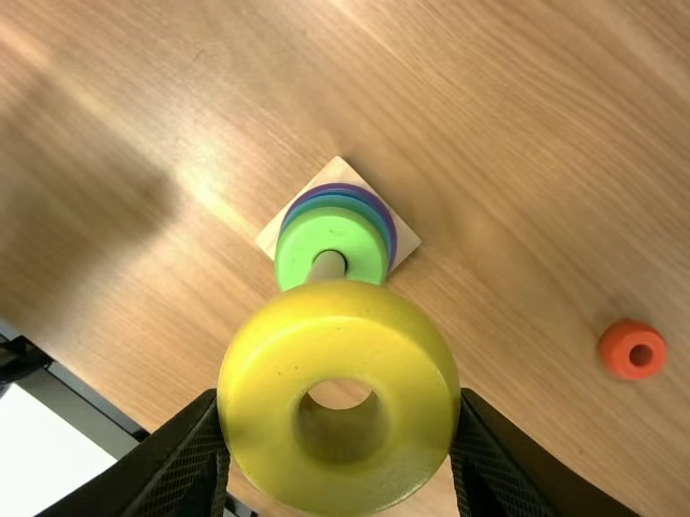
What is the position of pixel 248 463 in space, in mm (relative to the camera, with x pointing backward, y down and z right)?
(-78, 38, -17)

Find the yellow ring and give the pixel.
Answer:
(325,335)

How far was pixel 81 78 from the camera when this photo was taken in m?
0.295

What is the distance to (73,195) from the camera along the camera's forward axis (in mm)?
308

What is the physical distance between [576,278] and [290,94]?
0.250 metres

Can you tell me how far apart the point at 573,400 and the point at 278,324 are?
13.22 inches

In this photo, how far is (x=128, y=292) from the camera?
31.9cm

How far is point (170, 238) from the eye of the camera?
0.312 meters

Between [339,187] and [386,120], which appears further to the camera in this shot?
[386,120]

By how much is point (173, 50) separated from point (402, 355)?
0.988 ft

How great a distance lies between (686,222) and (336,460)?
34.5 cm

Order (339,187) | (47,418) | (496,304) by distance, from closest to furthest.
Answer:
(339,187) < (496,304) < (47,418)

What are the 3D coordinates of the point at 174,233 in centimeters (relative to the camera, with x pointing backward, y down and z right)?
(-31.1, -2.0, -12.2)

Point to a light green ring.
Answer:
(332,231)

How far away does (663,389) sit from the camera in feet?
1.064

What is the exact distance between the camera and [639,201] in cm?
30.2

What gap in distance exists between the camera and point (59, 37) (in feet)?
0.954

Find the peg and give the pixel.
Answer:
(326,266)

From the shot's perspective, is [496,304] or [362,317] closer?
[362,317]

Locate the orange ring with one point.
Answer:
(633, 349)

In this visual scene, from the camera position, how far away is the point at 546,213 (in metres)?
0.304
